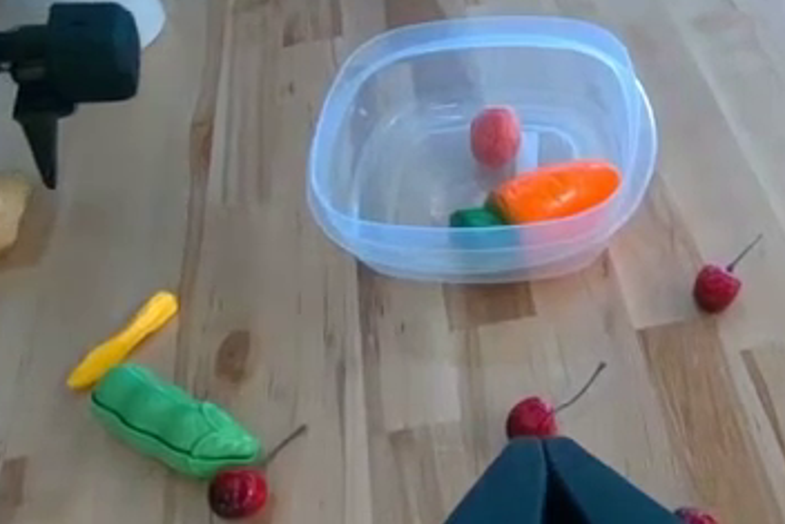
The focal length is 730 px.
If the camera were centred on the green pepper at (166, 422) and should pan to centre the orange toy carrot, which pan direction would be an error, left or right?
left
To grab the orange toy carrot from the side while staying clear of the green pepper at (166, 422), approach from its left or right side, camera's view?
right
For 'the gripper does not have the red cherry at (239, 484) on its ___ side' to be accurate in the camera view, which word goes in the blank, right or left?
right
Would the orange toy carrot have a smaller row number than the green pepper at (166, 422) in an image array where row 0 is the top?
yes
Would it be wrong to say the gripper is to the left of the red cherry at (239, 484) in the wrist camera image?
yes
